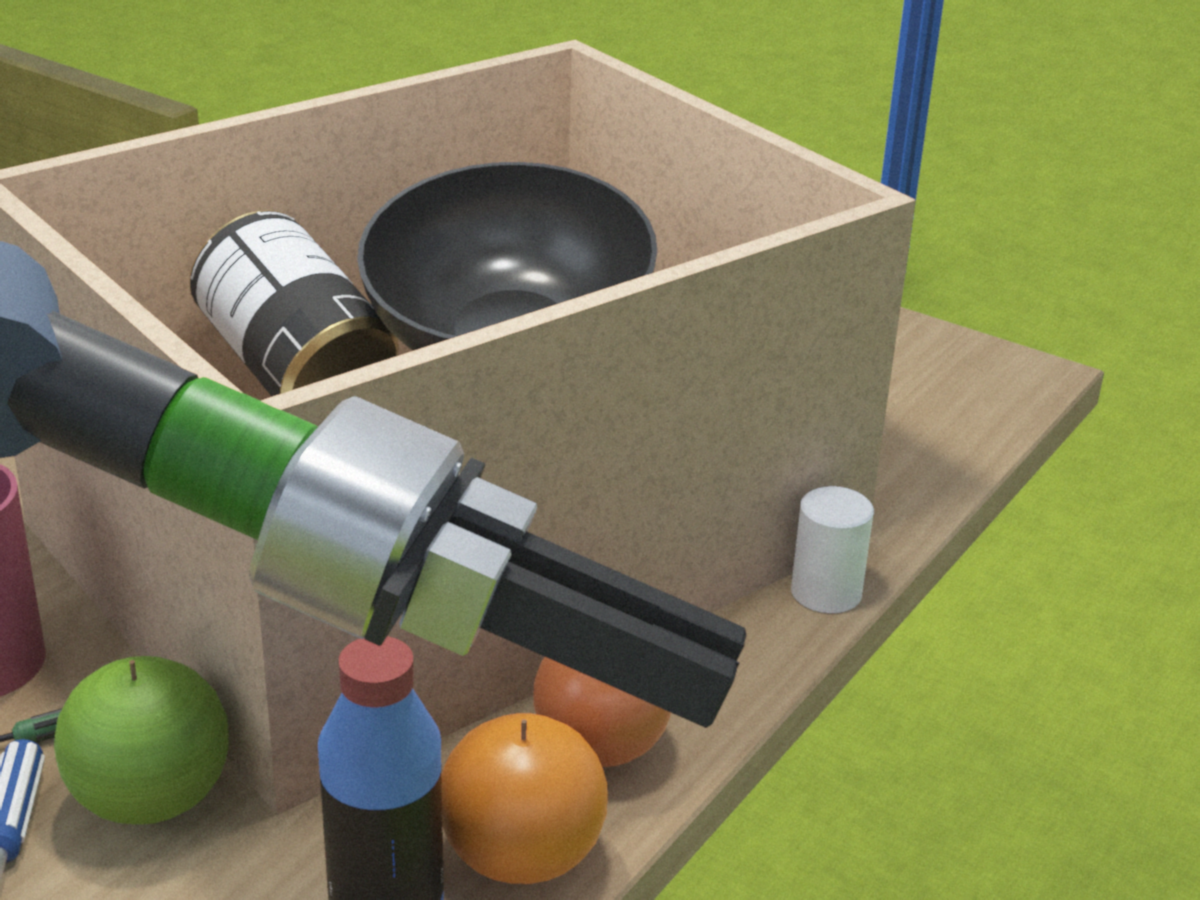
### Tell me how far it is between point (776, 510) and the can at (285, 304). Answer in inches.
11.5

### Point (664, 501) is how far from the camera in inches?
36.3

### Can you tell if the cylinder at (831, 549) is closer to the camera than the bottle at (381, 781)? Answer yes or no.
No.

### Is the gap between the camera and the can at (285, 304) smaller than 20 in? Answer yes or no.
No.

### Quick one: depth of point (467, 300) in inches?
39.6

